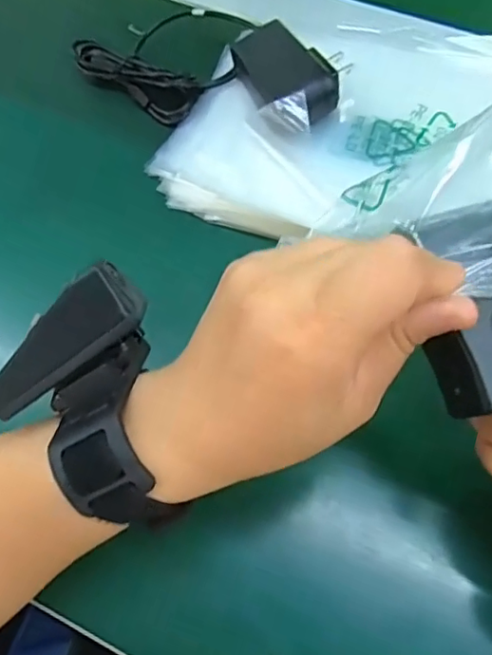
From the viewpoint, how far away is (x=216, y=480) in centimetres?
20.9

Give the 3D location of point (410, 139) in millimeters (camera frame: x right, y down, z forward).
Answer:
(101, -115, 350)

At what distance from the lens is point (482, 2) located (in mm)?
984

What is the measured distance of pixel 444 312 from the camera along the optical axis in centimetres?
17.6

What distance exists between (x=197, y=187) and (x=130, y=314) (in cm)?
15.9

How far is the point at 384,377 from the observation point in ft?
0.616

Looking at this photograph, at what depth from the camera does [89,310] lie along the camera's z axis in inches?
8.32

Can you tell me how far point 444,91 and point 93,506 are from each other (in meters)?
0.323

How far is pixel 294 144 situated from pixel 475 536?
0.255 metres

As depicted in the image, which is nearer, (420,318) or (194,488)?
(420,318)

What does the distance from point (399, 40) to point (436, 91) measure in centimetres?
5.4

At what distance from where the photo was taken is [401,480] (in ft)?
1.209

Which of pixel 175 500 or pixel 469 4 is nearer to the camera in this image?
pixel 175 500

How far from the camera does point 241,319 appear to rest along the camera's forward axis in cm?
17.7

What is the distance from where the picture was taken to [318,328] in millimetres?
158

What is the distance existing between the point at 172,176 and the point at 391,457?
0.764ft

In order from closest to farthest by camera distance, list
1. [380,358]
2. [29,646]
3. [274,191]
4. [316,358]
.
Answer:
[316,358] → [380,358] → [274,191] → [29,646]

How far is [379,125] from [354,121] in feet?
0.051

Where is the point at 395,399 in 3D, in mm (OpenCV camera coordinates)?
(102, 49, 385)

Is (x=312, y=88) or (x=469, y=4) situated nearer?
(x=312, y=88)

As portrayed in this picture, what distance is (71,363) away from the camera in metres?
0.214

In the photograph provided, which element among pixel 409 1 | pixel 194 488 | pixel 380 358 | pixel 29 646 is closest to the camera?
pixel 380 358

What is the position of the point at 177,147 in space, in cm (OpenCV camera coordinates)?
(-4.6, -11.8, 37.3)
